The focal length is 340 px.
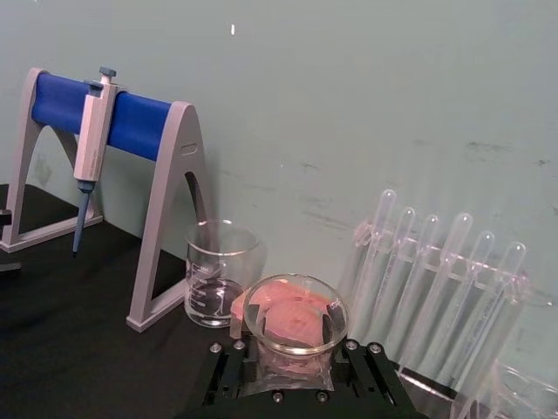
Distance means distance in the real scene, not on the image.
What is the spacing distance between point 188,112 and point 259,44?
4.79 inches

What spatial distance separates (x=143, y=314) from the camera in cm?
42.2

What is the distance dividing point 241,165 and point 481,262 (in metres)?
0.310

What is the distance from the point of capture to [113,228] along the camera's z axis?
0.650m

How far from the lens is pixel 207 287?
1.397 ft

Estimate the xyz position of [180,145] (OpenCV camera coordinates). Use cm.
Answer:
(-10.9, -7.3, 38.8)

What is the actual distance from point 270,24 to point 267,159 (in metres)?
0.159

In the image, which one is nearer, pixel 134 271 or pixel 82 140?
pixel 82 140

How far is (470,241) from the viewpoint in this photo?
0.353 metres

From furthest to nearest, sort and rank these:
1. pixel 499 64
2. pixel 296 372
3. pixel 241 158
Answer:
pixel 241 158
pixel 499 64
pixel 296 372

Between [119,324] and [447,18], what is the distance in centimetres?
49.2

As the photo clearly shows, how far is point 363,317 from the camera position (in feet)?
1.461

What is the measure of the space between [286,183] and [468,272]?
9.16 inches

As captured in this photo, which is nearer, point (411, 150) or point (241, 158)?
point (411, 150)

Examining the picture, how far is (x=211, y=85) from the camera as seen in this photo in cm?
46.2

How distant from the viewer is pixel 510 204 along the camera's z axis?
329mm

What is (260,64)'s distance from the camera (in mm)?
417

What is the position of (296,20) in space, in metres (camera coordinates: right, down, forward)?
(0.021, -0.211, 0.380)

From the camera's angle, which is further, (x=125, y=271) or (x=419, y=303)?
(x=125, y=271)

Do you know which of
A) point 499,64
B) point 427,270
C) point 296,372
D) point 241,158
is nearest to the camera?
point 296,372

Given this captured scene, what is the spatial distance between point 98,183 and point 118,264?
192mm

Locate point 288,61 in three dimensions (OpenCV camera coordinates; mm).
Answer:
(13, -173, 399)

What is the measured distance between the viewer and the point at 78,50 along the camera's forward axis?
0.573m
